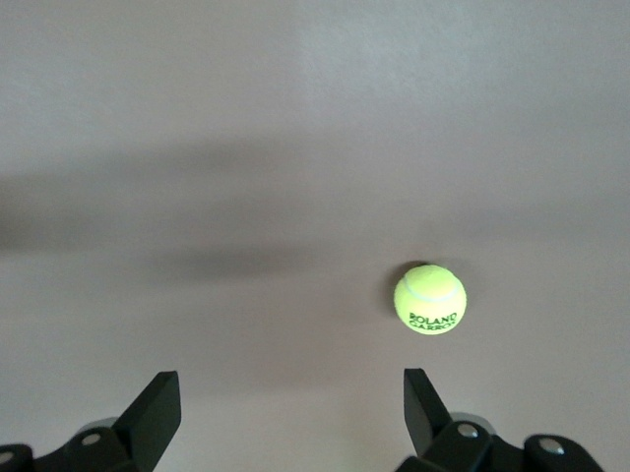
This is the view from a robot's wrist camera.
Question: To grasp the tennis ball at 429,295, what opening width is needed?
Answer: The tennis ball at 429,295 is approximately 6.9 centimetres in width.

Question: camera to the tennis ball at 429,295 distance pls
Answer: From the viewpoint of this photo, the tennis ball at 429,295 is 36.6 centimetres away.

